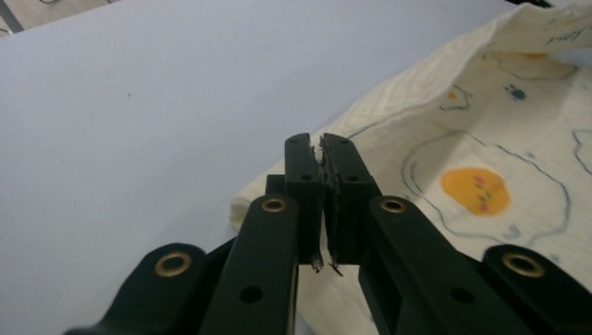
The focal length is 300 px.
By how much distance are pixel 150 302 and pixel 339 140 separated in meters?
0.077

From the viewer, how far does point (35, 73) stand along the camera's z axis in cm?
21.2

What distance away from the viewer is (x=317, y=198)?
0.280 ft

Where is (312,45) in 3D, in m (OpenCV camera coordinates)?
(0.014, -0.100, 0.247)

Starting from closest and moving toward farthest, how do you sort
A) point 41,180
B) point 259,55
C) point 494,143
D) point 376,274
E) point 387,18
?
point 376,274 → point 41,180 → point 494,143 → point 259,55 → point 387,18

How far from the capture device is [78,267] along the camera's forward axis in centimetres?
13.3

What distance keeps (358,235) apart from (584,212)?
15.7cm

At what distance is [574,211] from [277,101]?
181 millimetres

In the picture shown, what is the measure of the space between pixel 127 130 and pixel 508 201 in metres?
0.222

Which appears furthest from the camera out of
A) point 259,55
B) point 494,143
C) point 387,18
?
point 387,18

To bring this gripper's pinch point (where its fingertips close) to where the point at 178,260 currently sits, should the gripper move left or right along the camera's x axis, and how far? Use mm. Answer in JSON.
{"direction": "left", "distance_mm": 35}

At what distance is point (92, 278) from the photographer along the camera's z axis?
0.131 metres

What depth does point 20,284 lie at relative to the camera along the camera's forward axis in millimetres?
128

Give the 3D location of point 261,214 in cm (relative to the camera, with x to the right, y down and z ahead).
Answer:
(-0.8, 1.1, 7.3)

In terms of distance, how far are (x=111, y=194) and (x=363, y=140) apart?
13.7 cm

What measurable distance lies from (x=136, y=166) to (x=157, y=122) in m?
0.035

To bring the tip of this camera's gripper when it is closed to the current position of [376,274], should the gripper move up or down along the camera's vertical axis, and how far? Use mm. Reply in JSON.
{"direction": "down", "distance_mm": 20}

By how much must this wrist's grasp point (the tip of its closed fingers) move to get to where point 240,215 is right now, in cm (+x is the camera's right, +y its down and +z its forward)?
(-3.7, 1.7, 3.6)

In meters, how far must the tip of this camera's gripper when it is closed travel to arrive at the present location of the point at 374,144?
0.067

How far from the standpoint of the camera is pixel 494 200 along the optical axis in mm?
161

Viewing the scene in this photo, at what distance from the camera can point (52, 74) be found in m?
0.212

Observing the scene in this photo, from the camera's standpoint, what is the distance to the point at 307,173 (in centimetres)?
8.8

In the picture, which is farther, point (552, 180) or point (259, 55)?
point (259, 55)

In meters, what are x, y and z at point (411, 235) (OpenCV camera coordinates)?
(0.025, 0.015, 0.065)

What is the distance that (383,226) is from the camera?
0.223 ft

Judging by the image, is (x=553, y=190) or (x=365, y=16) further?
(x=365, y=16)

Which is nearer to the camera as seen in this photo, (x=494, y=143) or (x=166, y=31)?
(x=494, y=143)
